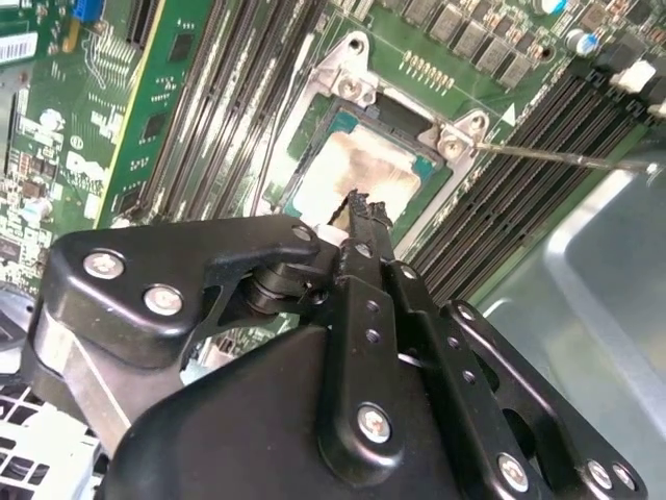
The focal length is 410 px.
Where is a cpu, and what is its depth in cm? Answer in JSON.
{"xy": [359, 168], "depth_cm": 16.6}
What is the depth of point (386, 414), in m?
0.065
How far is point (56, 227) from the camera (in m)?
0.193
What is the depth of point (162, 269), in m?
0.075
